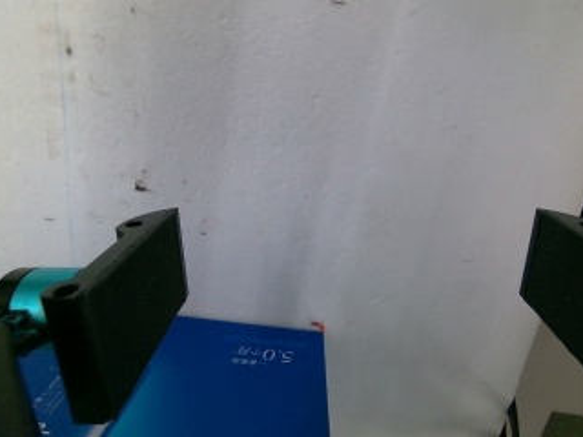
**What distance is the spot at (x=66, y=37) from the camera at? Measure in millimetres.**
I'd say 200 millimetres.

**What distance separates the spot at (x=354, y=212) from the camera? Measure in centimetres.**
Somewhere near 22.0 centimetres.

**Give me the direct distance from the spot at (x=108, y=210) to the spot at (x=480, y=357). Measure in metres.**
roughly 0.242 metres

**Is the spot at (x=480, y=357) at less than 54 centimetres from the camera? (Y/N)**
Y

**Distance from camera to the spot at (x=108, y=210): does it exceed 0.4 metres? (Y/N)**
N

